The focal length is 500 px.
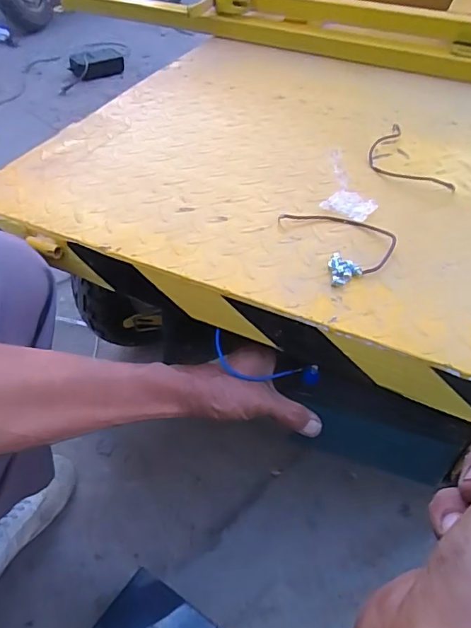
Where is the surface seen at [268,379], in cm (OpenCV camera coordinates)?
(3.1, 6.2, 46.7)

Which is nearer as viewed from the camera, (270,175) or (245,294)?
(245,294)

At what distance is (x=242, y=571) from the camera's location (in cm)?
66.5

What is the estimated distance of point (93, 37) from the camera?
182.1 centimetres

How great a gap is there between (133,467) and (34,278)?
0.68 m

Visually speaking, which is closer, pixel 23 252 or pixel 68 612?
pixel 68 612

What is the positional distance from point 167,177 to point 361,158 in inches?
8.78

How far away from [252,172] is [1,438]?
1.240ft

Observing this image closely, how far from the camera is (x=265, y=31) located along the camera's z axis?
859mm

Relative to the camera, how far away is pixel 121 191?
1.762ft

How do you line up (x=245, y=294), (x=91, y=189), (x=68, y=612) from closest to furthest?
1. (x=245, y=294)
2. (x=91, y=189)
3. (x=68, y=612)

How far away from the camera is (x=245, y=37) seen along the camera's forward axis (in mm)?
870

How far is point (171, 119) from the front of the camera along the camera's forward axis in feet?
2.15

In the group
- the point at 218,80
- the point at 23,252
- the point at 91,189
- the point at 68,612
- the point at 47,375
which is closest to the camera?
the point at 47,375

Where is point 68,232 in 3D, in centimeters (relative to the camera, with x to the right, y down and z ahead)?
(-16.4, -8.0, 48.7)

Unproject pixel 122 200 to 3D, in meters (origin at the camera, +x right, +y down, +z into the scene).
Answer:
(-0.119, -0.119, 0.523)

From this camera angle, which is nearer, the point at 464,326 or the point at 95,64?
the point at 464,326

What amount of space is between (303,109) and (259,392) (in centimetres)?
43.3

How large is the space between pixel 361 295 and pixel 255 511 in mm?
427

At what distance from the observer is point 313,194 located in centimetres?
53.7

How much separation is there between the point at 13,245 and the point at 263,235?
3.044ft

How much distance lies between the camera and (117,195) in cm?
53.0

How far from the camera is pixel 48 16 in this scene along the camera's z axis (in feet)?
6.05
